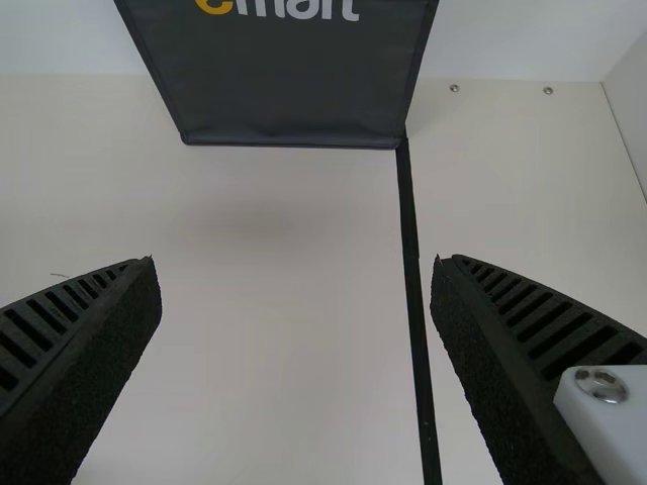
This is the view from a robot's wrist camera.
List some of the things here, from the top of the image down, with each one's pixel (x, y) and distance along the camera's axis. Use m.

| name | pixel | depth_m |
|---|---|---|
| black emart bag | [304, 73] | 0.435 |
| black strap | [400, 164] | 0.533 |

